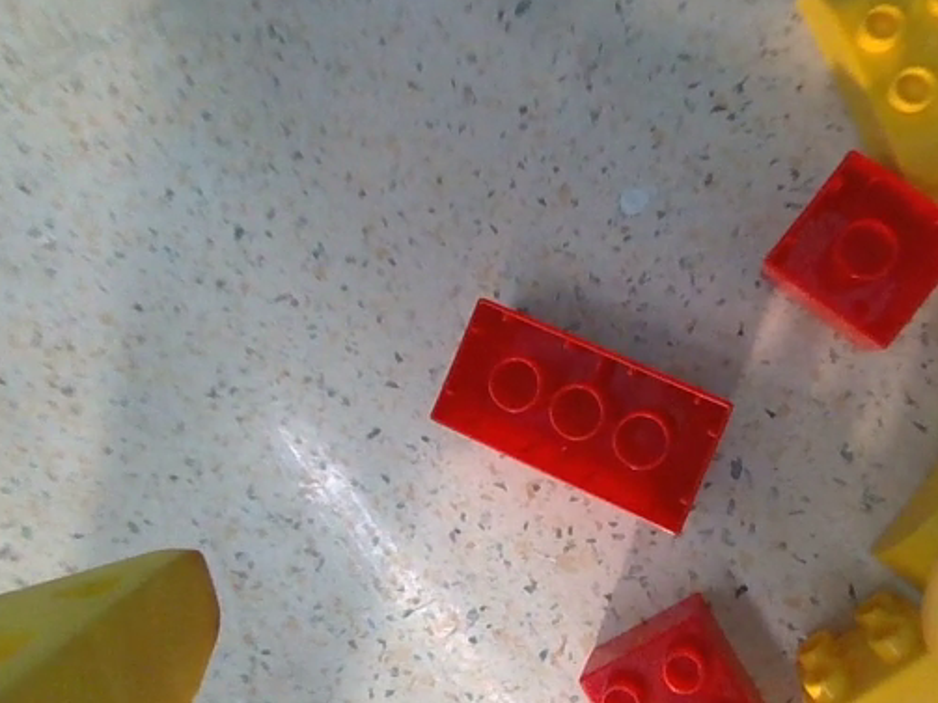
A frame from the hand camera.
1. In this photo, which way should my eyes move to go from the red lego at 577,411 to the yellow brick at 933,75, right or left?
right
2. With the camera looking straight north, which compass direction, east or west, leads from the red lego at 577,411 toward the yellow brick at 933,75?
east
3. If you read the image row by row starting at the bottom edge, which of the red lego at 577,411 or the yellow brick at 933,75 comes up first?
the red lego
